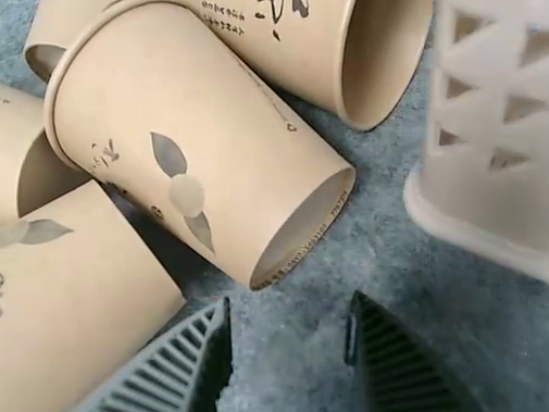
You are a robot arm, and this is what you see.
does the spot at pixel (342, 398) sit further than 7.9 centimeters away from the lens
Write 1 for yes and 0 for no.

1

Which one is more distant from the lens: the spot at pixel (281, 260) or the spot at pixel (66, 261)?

the spot at pixel (281, 260)

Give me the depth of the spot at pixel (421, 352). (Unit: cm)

10.1 centimeters

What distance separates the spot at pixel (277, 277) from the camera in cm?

17.3 centimeters

